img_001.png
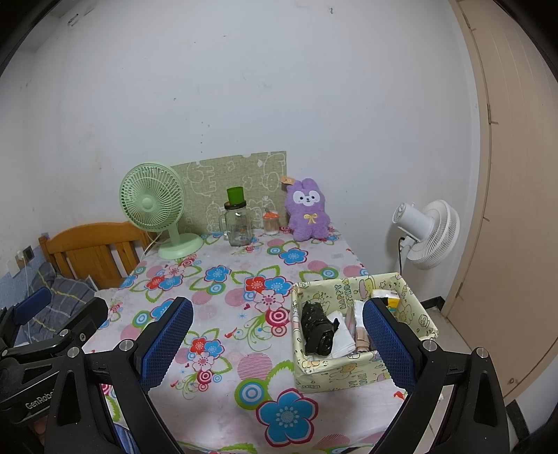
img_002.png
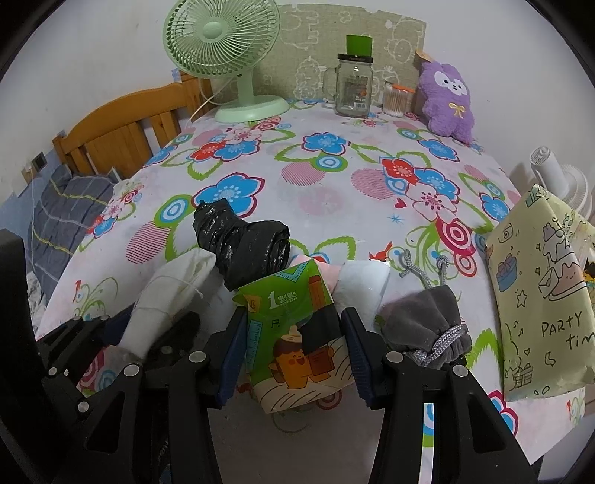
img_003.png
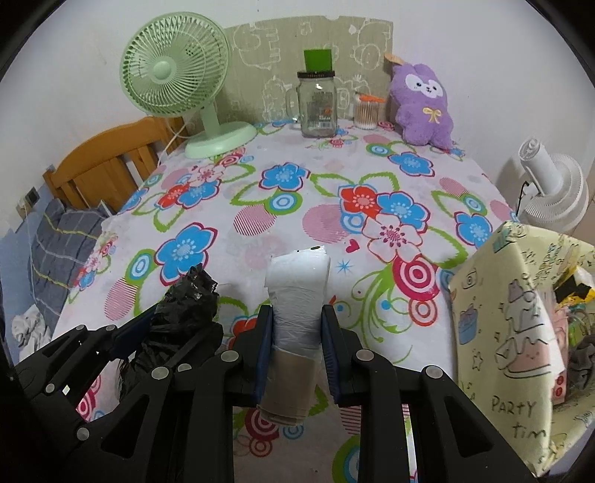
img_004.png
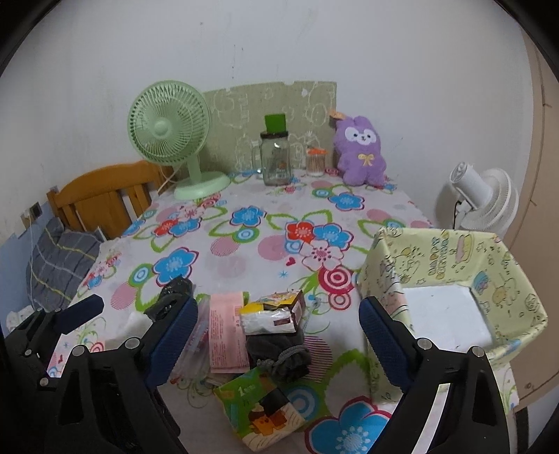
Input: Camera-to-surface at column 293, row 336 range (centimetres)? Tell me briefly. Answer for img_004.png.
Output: Estimated at 18.9 centimetres.
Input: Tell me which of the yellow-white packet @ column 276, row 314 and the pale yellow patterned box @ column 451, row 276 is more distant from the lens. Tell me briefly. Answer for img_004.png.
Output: The pale yellow patterned box is further away.
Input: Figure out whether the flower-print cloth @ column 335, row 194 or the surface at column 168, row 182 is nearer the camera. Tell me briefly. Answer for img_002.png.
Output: The flower-print cloth @ column 335, row 194 is nearer.
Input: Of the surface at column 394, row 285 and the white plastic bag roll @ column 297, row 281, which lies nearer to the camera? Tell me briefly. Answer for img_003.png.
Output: The white plastic bag roll @ column 297, row 281 is nearer.
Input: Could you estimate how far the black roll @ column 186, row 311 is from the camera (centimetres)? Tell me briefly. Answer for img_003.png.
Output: 12.0 centimetres.
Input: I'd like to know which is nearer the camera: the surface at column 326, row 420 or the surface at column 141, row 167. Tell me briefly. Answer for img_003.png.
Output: The closer one is the surface at column 326, row 420.
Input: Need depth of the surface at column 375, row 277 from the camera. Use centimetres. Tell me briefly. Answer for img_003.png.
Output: Close to 20.5 centimetres.
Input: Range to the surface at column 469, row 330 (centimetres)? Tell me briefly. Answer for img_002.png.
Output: Close to 14.0 centimetres.
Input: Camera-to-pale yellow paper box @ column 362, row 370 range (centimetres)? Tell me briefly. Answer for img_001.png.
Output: It's 22.1 centimetres away.
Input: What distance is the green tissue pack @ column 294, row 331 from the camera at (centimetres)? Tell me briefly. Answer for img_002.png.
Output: Its depth is about 11.1 centimetres.
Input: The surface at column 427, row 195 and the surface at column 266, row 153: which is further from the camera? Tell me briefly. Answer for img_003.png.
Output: The surface at column 266, row 153 is farther.
